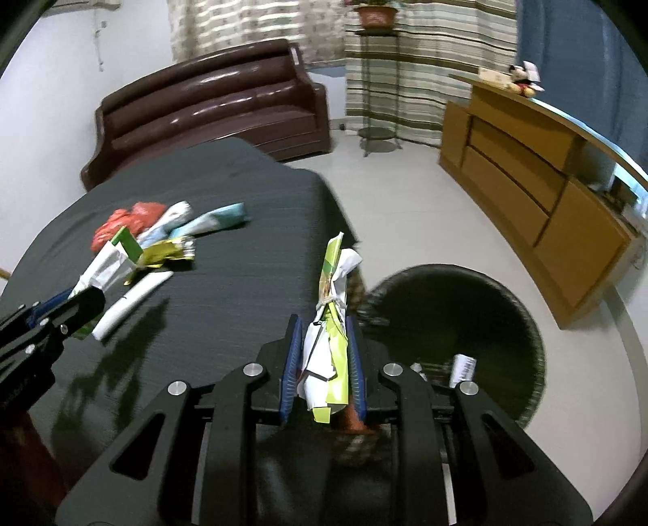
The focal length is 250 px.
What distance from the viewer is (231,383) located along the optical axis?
66 millimetres

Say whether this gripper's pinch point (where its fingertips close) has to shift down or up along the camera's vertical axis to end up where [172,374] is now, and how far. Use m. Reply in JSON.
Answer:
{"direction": "down", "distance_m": 0.033}

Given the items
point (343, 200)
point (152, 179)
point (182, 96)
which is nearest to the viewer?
point (152, 179)

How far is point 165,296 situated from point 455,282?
0.32 meters

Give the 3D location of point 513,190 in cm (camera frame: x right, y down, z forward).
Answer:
(83.1, -31.8, 84.0)

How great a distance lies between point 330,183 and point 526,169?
41.93 inches

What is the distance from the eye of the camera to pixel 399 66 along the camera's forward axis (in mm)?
1330

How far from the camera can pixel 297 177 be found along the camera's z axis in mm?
275

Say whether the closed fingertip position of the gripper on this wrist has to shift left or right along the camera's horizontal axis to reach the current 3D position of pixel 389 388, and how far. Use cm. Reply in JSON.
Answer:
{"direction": "right", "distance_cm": 1.9}

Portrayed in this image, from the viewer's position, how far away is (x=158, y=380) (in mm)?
118

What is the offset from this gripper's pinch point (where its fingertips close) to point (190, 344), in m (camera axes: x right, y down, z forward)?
(-0.087, 0.016, 0.008)

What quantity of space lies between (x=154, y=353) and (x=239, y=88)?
7.079 ft

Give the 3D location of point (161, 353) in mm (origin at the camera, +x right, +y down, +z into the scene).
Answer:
(-109, 60, 132)

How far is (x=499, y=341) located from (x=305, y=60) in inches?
91.36

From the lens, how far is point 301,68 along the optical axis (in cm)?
155.8

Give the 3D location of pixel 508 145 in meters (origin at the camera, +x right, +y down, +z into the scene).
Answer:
(0.803, -0.510, 0.784)

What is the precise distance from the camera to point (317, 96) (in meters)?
1.38

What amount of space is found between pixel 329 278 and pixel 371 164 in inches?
63.34

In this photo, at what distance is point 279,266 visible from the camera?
0.18 m

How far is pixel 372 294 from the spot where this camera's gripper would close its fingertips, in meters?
0.16

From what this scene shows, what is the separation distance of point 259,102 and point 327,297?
6.708 ft

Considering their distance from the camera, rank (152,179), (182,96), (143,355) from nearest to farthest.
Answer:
(143,355), (152,179), (182,96)

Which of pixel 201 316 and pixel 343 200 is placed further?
pixel 343 200

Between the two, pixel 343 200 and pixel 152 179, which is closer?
pixel 152 179

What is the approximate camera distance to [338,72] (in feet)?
5.57

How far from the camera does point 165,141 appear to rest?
4.923ft
